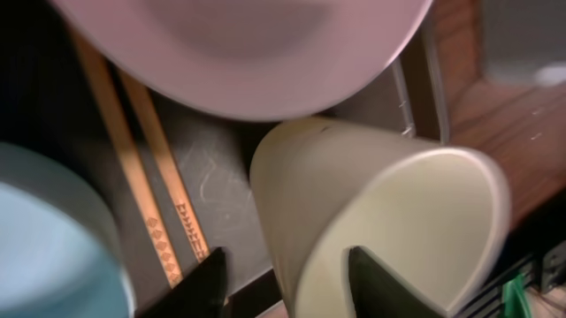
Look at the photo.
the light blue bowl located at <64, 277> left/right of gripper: Left.
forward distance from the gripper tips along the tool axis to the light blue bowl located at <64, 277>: 2.1 cm.
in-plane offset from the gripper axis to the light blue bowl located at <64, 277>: Left: 9.9 cm; down: 3.3 cm.
